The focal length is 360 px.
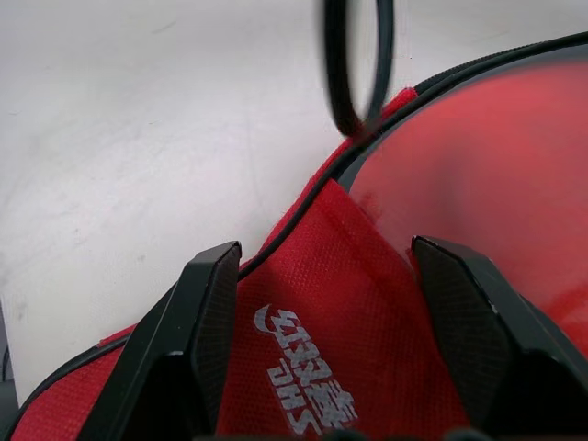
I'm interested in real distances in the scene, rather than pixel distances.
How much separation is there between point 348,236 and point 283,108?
0.08m

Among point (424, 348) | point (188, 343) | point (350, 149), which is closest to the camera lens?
point (188, 343)

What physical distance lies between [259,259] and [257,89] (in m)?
0.10

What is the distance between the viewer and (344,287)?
99 millimetres

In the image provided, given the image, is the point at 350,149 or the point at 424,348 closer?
the point at 424,348

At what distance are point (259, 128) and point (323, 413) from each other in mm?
118

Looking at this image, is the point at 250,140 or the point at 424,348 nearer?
the point at 424,348

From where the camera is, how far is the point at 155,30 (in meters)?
0.21

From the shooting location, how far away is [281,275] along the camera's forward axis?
4.09 inches

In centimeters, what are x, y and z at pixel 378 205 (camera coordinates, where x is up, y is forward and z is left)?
(0.5, 11.3, -2.8)

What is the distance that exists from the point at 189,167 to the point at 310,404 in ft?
0.35

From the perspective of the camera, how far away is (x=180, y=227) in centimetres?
14.0

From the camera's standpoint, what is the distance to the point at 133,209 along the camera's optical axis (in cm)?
14.6

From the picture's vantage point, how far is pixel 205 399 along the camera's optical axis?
0.214 ft

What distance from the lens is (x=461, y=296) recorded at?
0.07m

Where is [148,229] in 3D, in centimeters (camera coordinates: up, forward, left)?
(-0.3, 14.0, 5.5)

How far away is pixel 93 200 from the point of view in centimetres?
15.0

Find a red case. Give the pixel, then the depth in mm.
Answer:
[349,368], 88 mm
